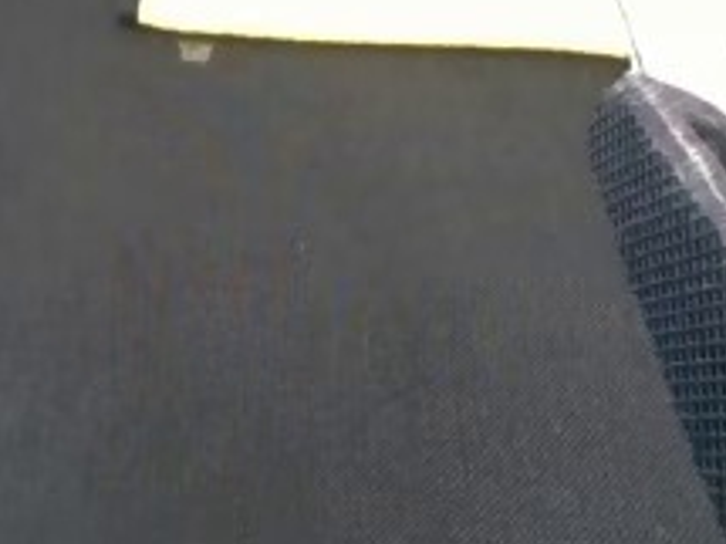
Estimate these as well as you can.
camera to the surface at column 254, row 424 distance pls 337 mm from the camera.
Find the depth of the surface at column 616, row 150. The surface at column 616, row 150 sits about 135 mm away.
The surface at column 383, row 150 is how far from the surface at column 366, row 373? 100 mm
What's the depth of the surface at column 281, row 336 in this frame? The surface at column 281, row 336 sits about 359 mm away.
